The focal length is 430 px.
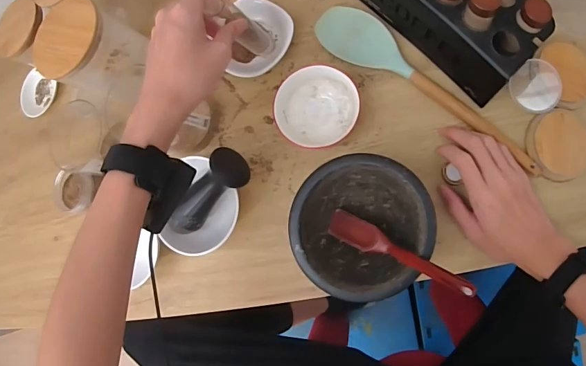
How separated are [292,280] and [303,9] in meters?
0.332

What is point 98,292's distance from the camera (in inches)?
10.96

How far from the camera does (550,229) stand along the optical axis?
1.275 feet

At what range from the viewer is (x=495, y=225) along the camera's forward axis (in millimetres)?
387

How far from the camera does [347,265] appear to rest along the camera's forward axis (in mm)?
414

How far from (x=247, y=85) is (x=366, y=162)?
20.4 cm

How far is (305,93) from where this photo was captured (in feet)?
1.562

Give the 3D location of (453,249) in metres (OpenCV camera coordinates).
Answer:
(0.172, 0.069, 0.429)

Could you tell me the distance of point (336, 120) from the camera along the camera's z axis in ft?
1.562

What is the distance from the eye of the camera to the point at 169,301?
1.611 feet

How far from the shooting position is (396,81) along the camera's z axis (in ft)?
1.523

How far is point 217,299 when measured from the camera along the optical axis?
19.31 inches

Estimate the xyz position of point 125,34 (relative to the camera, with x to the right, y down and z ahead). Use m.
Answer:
(-0.234, -0.212, 0.540)

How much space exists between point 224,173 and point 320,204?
0.104 m

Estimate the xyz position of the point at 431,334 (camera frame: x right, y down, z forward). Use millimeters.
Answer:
(332, 360, 933)

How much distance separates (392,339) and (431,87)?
0.713 metres

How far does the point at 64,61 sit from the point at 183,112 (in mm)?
180
